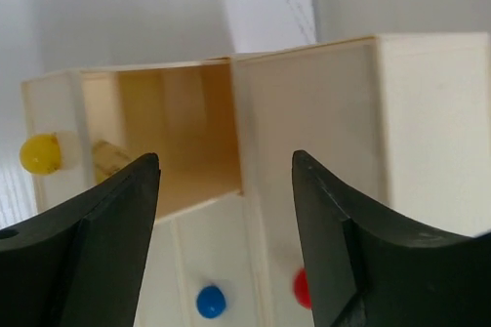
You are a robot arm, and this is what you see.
[request] Which has the larger depth value, the red knob near x=299, y=288 or the blue knob near x=210, y=302?
[reply] blue knob
[request] What would you say the width of the yellow knob near x=40, y=153 is, in m? Digits only.
[reply] 0.018
[request] How far into the scene is the yellow knob near x=40, y=153, counting from the camera, in m? Digits only.
[reply] 0.171
[request] open gripper how much for the blue knob near x=210, y=302, in m? Digits only.
[reply] 0.019
